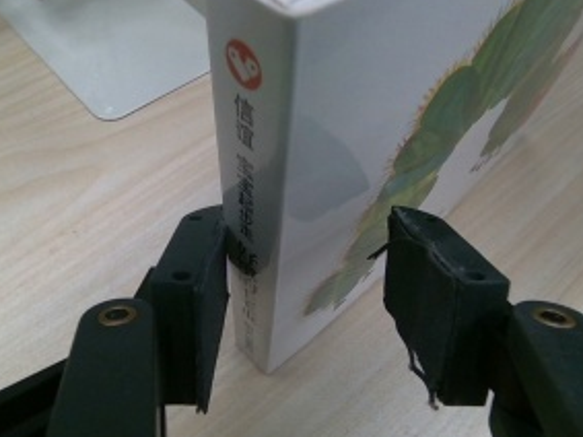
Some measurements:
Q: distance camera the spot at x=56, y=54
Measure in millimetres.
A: The distance from the camera to the spot at x=56, y=54 is 217 millimetres.
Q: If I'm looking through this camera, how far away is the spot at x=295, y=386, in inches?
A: The spot at x=295, y=386 sits 6.0 inches from the camera.
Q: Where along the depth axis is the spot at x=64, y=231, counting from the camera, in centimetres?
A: The range from the camera to the spot at x=64, y=231 is 17.0 centimetres.
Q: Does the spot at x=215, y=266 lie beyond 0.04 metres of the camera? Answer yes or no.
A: yes
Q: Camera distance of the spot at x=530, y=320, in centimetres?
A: Seen from the camera, the spot at x=530, y=320 lies at a depth of 6.7 centimetres.
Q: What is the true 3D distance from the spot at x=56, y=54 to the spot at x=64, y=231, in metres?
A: The actual distance between the spot at x=56, y=54 and the spot at x=64, y=231 is close to 0.103 metres.
